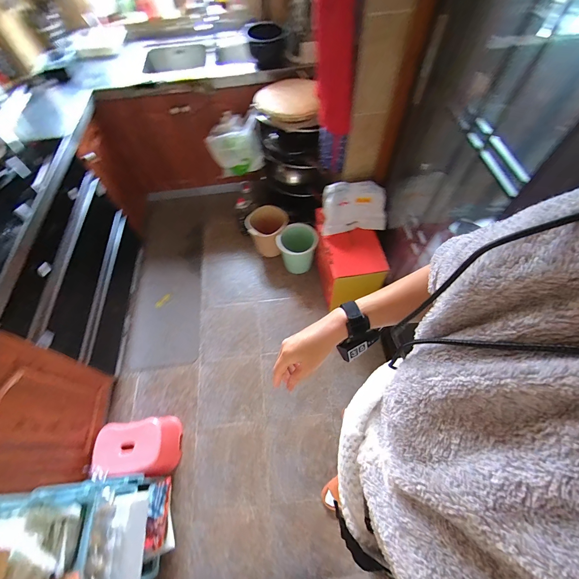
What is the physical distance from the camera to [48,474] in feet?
3.256

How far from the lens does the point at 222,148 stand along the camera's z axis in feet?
5.019

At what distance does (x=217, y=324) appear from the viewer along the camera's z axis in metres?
1.625

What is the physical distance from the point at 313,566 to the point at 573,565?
130.9 centimetres

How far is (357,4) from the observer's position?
882 mm

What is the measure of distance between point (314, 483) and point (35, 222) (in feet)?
4.965

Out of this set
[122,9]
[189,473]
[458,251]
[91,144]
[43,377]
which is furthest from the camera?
[122,9]

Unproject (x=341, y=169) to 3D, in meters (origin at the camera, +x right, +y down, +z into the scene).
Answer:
(0.249, -0.568, 1.349)

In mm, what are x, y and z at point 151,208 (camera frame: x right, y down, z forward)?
(-868, -507, 1788)

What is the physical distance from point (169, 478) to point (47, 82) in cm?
197.2

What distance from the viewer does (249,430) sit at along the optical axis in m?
1.353

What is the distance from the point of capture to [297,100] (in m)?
1.298

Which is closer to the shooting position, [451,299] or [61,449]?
[451,299]

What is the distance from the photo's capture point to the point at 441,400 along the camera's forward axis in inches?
9.26

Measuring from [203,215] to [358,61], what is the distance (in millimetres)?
1398

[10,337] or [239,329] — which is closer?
[10,337]

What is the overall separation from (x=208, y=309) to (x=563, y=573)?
1.648 meters

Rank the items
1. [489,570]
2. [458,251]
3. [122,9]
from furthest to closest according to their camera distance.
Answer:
1. [122,9]
2. [458,251]
3. [489,570]

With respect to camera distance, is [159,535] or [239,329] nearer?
[159,535]

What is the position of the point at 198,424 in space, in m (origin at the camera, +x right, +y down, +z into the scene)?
(-0.445, 0.656, 1.384)

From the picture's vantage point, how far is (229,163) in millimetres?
1611

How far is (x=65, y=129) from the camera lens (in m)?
1.506

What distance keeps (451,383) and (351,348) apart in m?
0.241
